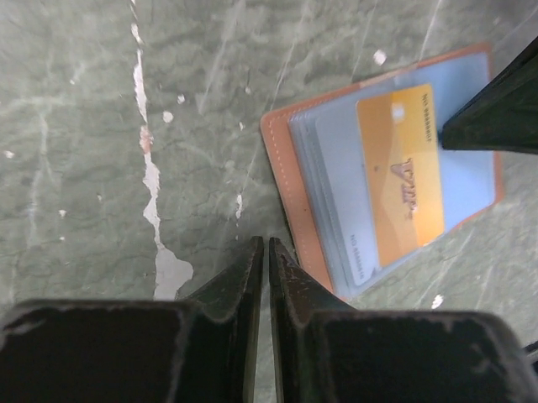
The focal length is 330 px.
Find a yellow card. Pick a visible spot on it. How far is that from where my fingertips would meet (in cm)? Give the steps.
Where the fingertips would meet: pixel (270, 245), depth ≈ 14.9 cm
Yellow card: pixel (397, 121), depth ≈ 16.0 cm
Forward = object depth − fingertip depth = 16.0 − 14.9 = 1.1 cm
Right of the fingertips ≈ 6.2 cm
Down from the fingertips ≈ -5.9 cm
Total distance = √(forward² + right² + down²) = √(1.1² + 6.2² + (-5.9)²) = 8.6 cm
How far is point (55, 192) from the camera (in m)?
0.12
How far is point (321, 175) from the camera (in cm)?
14.9
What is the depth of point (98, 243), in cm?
12.5
